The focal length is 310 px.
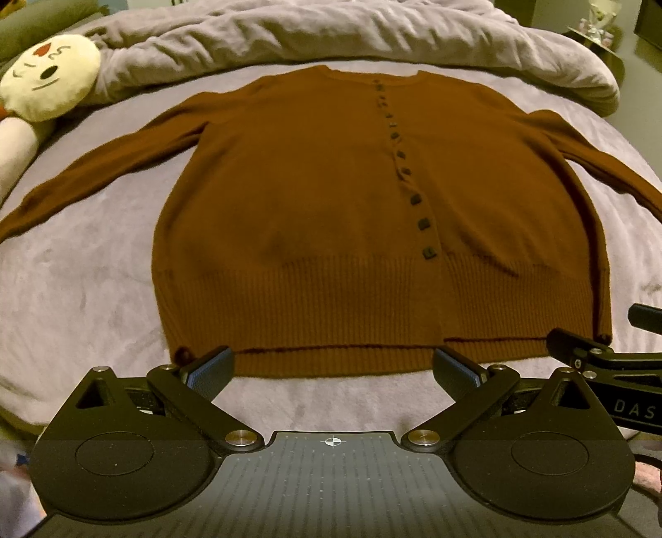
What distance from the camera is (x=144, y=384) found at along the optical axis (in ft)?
0.260

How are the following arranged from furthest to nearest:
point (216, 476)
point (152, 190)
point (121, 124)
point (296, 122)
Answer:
point (121, 124)
point (296, 122)
point (152, 190)
point (216, 476)

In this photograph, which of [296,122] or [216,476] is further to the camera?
[296,122]

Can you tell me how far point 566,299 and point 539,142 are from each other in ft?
0.781

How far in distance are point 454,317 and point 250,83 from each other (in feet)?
1.546

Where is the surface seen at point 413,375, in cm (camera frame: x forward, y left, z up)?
(19.6, -5.6, -7.0)

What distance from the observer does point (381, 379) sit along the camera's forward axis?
0.643 feet

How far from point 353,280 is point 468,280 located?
0.290 feet

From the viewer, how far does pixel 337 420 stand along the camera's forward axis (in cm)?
18.3

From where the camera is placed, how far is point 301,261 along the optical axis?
0.758 ft

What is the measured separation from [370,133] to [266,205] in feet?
0.519

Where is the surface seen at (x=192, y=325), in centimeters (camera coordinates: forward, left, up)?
(20.7, 10.2, -3.9)

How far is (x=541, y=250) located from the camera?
228mm

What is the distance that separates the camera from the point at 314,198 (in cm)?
26.4

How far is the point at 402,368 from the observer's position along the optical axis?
0.642 ft

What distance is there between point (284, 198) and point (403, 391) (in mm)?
187

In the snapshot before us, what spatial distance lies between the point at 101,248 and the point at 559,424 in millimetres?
351

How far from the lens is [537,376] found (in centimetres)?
19.1

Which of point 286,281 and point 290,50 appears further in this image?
point 290,50

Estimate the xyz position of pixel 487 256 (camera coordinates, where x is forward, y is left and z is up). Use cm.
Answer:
(22.2, -12.4, 1.2)

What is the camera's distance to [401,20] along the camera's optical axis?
1.546 feet

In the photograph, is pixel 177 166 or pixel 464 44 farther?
pixel 464 44

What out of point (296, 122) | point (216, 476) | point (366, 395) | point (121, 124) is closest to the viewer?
point (216, 476)
